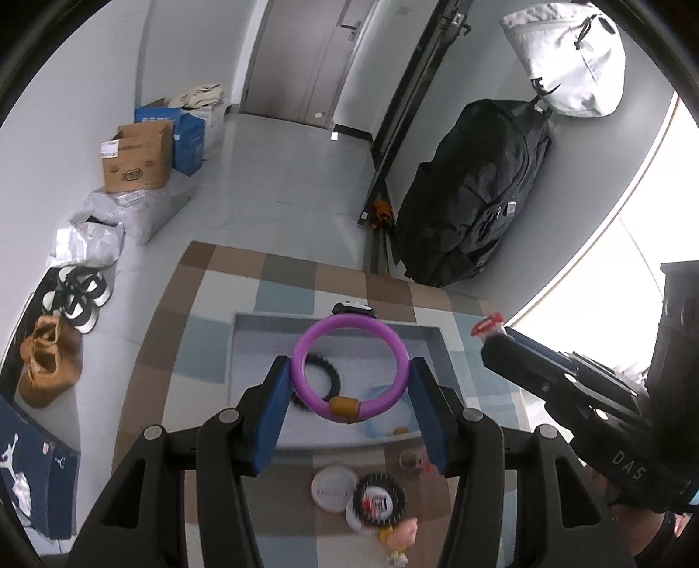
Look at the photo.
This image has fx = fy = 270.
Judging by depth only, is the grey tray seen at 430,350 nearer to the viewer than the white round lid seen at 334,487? no
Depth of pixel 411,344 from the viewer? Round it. 25 centimetres
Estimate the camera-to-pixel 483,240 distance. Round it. 46 centimetres
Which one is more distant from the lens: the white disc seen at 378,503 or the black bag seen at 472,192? the black bag
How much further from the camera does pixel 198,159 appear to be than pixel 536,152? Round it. 70 centimetres
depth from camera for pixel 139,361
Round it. 18 centimetres
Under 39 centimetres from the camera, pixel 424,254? no
